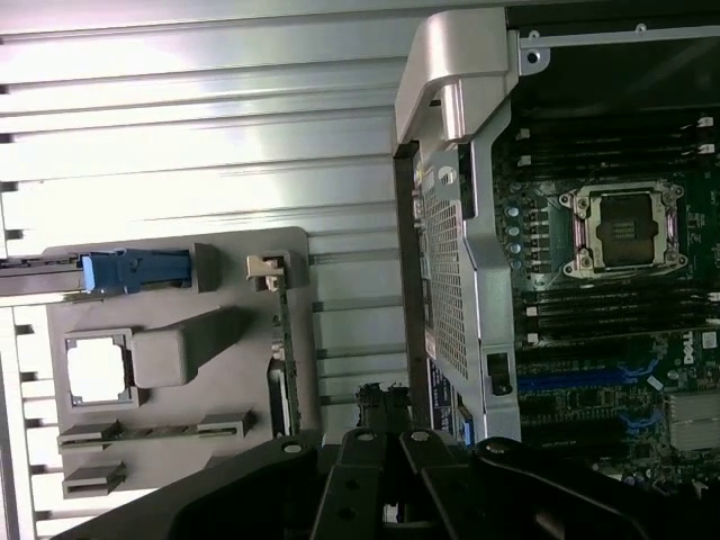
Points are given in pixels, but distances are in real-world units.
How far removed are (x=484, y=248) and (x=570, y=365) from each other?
20.1 cm

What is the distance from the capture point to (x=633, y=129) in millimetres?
349

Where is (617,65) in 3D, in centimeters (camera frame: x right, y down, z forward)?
(14.0, -11.4, 23.7)

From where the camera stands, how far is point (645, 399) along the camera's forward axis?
359 mm

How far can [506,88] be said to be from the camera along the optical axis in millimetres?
203

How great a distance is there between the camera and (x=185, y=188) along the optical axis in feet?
1.209

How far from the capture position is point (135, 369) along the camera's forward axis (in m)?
0.226

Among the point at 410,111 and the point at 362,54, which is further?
the point at 362,54

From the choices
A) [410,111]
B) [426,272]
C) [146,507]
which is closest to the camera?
[146,507]

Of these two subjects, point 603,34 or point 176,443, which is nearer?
point 603,34

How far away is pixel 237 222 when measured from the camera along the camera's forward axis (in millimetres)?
369

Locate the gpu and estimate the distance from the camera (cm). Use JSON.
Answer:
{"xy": [288, 360], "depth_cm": 30.0}

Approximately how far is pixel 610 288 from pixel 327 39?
30.6cm

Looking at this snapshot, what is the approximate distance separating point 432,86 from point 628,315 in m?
0.263

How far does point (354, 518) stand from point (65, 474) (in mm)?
403

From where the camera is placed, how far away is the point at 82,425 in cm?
36.0

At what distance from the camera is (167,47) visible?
364 mm

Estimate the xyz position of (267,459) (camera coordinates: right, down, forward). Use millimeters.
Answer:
(-20, 41, 97)
